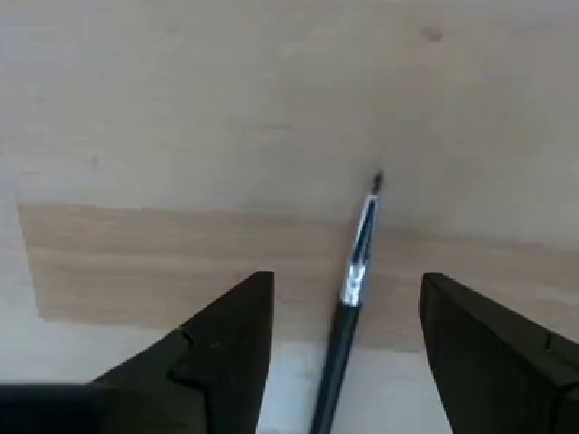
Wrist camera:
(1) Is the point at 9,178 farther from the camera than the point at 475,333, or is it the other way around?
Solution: point at 9,178
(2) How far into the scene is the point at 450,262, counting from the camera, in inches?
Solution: 4.7
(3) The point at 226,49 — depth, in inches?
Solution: 4.0
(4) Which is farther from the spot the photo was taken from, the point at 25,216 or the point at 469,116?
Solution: point at 25,216
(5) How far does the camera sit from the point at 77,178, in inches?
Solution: 4.7
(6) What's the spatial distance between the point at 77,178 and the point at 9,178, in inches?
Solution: 0.7
